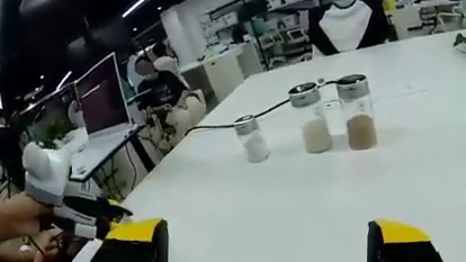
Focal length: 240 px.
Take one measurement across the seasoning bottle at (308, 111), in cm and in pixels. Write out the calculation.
True size ≈ 13.2 cm
Edge pixels: (302, 84), (318, 152)
Size in pixels = √((318 − 302)² + (152 − 84)²) = 70 px
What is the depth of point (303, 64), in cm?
112.9
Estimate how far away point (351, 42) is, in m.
1.142
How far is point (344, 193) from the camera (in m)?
0.319
